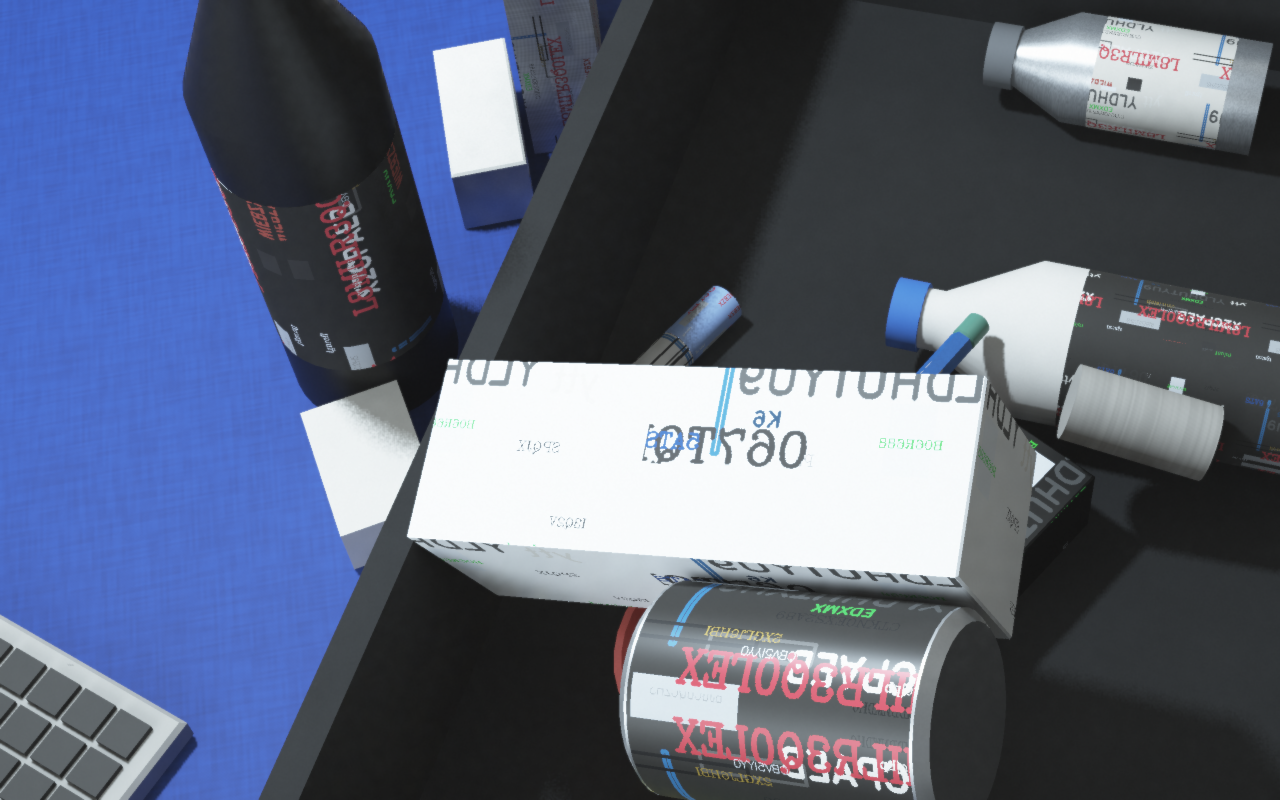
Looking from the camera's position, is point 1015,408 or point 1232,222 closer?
point 1015,408

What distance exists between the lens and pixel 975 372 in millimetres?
866

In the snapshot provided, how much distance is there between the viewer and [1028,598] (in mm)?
845

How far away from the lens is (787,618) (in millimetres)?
671

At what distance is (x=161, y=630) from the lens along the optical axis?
879 mm

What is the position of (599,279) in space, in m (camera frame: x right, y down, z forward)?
(-0.018, -0.052, 0.905)

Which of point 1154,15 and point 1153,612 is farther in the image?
point 1154,15

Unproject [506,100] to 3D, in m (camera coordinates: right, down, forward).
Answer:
(-0.063, -0.141, 0.977)

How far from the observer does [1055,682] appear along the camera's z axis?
82.3 centimetres

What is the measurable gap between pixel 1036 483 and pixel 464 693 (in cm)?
24.6

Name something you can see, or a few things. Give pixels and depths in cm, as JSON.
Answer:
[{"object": "battery", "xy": [693, 330], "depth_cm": 91.5}, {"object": "cylinder", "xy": [1140, 422], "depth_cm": 80.4}]

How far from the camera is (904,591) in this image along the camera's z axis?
26.89 inches

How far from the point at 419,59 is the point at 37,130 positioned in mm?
196

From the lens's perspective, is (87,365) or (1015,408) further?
(87,365)

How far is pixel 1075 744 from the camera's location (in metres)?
0.808

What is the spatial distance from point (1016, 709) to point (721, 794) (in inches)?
7.23

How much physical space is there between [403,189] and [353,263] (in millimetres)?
36

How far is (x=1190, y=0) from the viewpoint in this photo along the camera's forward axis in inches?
38.27
